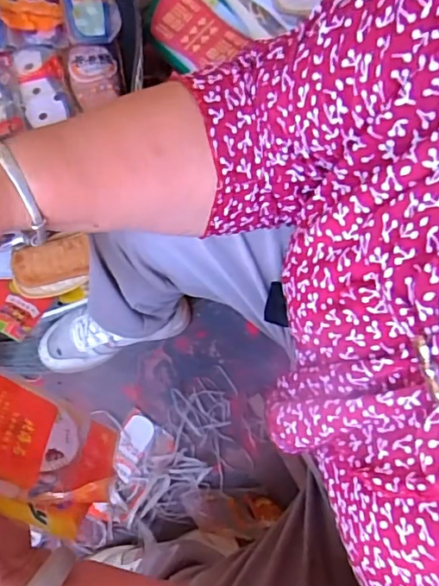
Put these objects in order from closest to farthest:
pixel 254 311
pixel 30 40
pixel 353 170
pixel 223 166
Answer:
pixel 353 170 → pixel 223 166 → pixel 254 311 → pixel 30 40

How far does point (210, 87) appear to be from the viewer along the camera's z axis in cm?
34.3

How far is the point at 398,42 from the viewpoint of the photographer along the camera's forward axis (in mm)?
248

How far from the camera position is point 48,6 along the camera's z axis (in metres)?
0.723

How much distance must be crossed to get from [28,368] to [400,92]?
2.267ft

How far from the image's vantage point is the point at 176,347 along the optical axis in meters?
0.851

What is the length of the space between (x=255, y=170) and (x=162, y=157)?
65 millimetres

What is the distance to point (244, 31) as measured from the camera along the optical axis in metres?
0.674

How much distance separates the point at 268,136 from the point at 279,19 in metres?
0.344

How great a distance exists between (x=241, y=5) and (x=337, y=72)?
43.1cm

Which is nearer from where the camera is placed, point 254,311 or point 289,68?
point 289,68

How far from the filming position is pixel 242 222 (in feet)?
1.258

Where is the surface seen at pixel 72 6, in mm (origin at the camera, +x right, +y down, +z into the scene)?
(-212, -394, 726)

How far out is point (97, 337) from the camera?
30.22 inches

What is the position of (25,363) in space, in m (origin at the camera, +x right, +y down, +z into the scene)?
(-0.317, 0.115, 0.795)

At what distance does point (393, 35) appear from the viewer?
0.814 ft

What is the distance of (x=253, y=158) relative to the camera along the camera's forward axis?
1.153 feet

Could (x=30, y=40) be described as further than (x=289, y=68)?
Yes

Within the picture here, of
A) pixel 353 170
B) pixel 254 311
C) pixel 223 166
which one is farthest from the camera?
pixel 254 311

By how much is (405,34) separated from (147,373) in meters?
0.659

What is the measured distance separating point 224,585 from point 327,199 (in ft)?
0.969

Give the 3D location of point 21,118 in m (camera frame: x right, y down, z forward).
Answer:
(-0.260, -0.224, 0.654)

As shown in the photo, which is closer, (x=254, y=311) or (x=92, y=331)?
(x=254, y=311)
